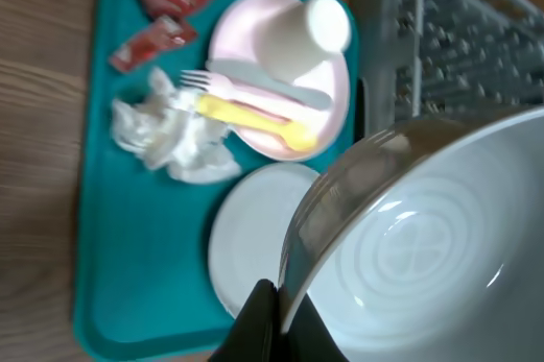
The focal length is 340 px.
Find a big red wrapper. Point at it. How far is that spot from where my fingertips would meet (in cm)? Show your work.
Where the fingertips would meet: at (275, 295), depth: about 9.5 cm
Big red wrapper: at (167, 34), depth: about 30.4 cm
Ahead = object depth - fingertip depth = 30.4 - 9.5 = 20.9 cm
Right of the fingertips: about -9.9 cm
Down from the fingertips: about -16.0 cm
Distance = sqrt(ahead^2 + right^2 + down^2) = sqrt(20.9^2 + (-9.9)^2 + (-16.0)^2) = 28.1 cm
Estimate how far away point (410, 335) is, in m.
0.129
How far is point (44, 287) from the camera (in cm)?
27.4
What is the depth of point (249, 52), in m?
0.359
